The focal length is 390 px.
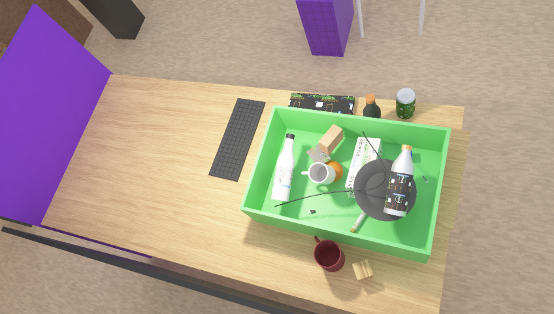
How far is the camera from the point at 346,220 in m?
1.360

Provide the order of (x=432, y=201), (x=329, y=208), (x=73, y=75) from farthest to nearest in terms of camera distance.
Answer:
(x=73, y=75) → (x=329, y=208) → (x=432, y=201)

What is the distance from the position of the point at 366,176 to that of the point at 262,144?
1.223 feet

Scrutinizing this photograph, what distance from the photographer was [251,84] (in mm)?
2828

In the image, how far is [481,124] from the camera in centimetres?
226.4

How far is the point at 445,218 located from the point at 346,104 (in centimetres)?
54.1

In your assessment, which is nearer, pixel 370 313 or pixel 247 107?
pixel 370 313

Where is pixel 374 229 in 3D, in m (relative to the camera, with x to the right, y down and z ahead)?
(0.330, 0.244, 1.323)

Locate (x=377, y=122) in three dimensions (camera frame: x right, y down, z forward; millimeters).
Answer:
(333, -115, 1294)

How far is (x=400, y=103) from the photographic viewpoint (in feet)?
4.448

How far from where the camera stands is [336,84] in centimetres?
263.3

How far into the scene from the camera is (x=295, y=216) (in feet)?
4.643

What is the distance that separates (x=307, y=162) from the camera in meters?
1.486

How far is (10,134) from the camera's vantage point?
1.537 m

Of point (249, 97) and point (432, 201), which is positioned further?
point (249, 97)

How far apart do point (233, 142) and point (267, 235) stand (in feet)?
1.344

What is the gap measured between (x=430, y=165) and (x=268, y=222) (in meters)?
0.597
